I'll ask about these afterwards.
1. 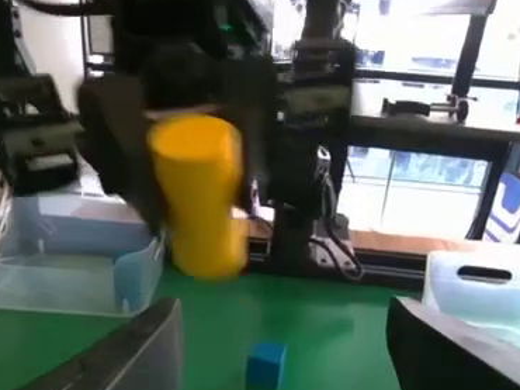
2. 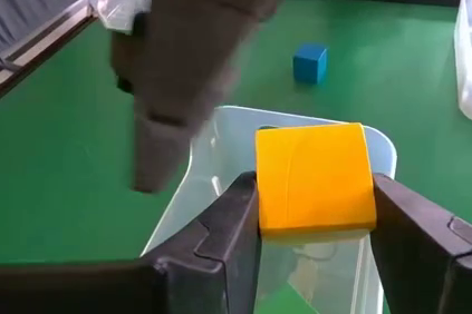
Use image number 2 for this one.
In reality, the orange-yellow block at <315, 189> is 0.031 metres wide.
